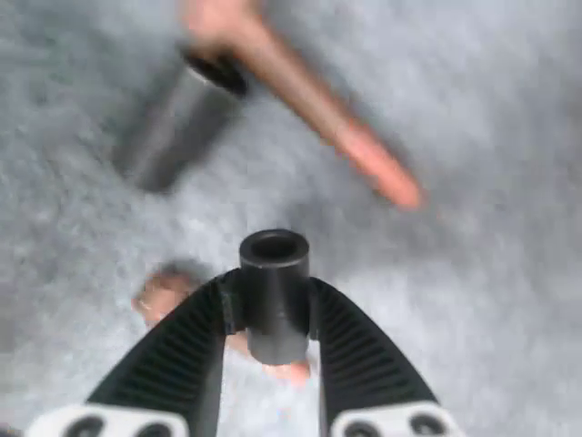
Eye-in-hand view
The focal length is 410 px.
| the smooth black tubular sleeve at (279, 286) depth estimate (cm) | 10.8 |
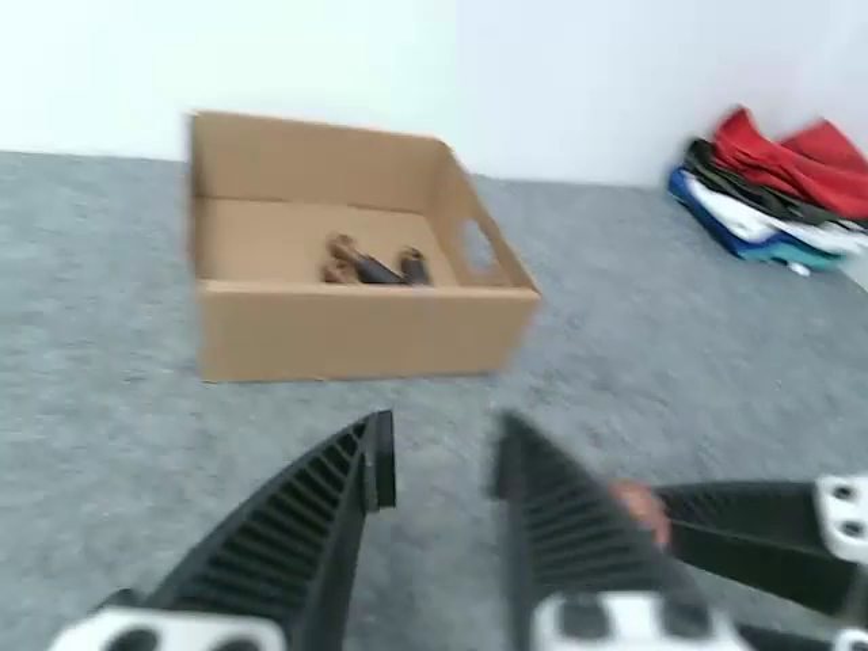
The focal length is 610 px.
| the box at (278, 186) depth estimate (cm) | 46.3 |
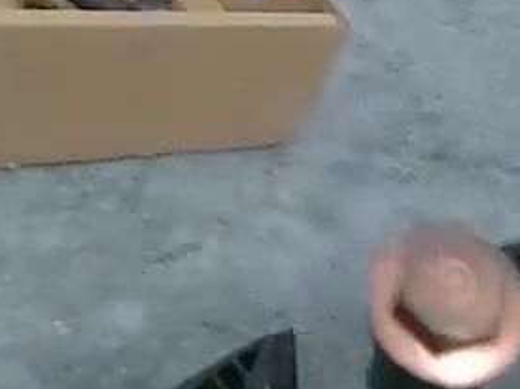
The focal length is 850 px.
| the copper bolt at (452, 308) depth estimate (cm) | 11.1 |
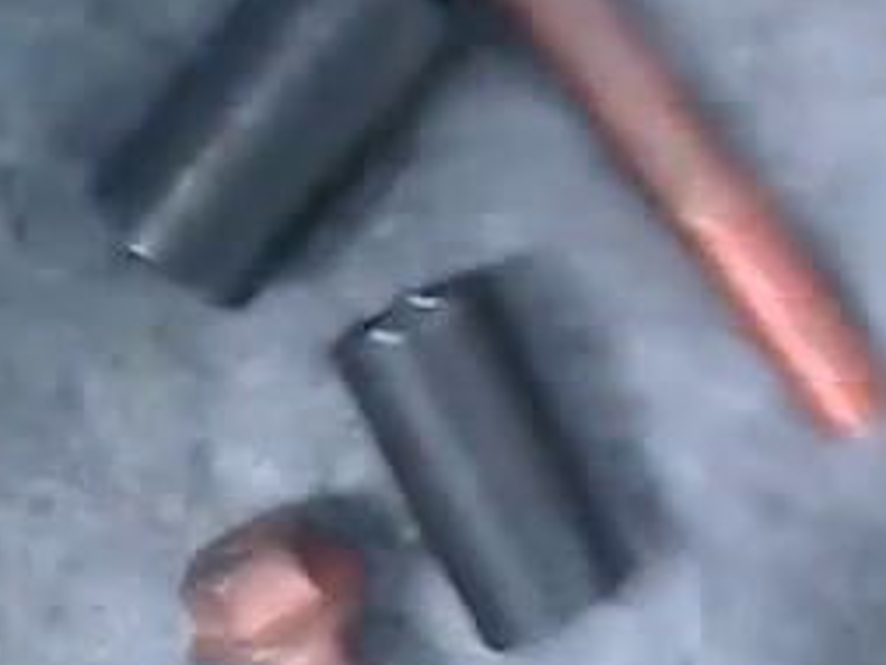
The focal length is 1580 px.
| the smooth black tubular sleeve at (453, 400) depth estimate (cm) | 14.6 |
